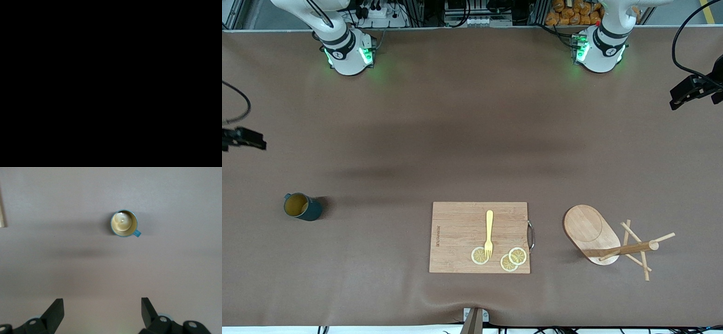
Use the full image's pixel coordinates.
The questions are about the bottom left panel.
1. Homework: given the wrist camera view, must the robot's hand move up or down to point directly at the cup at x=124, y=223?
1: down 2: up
2
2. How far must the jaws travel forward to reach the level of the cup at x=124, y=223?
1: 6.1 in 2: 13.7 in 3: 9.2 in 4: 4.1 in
2
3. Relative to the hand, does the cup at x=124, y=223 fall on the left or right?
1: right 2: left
1
